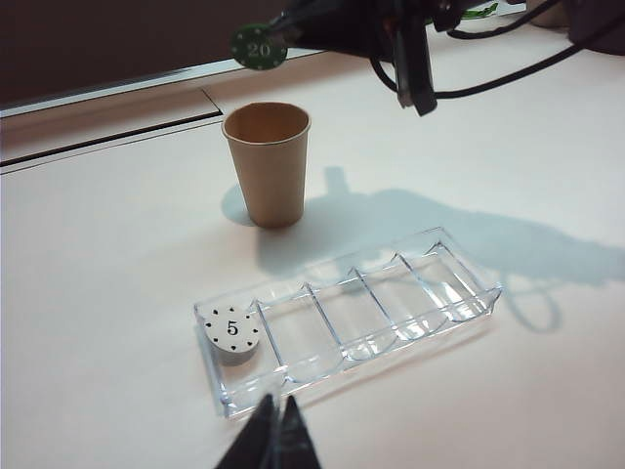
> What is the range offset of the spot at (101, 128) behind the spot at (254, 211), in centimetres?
16.0 centimetres
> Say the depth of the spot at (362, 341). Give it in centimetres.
30.9 centimetres
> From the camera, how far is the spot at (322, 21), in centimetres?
26.6 centimetres
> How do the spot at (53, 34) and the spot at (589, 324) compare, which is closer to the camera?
the spot at (589, 324)
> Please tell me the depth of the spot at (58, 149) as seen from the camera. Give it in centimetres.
52.5 centimetres
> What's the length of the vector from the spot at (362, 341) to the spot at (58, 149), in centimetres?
43.8 centimetres
